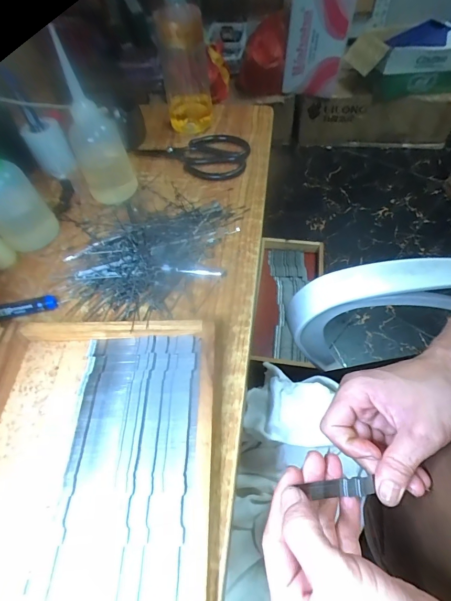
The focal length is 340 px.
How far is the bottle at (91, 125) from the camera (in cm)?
40.4
